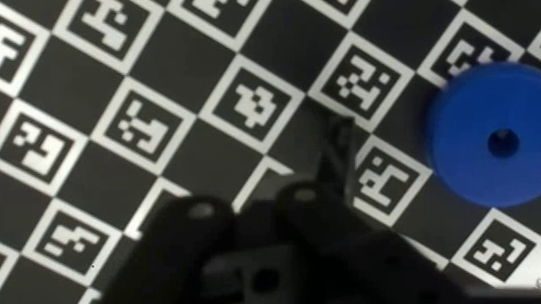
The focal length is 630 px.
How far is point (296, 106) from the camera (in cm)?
16.1
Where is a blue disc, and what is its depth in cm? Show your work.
Pixel: (501, 116)
Opposite edges: (501, 64), (501, 206)
Span in the image = 206 - 64 = 142 px
Physical span ~ 3.7 cm
Distance from the camera = focal length * physical span / span in the image = 630 * 3.7 / 142 = 16.4 cm
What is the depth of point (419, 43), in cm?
15.7
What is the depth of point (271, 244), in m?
0.114
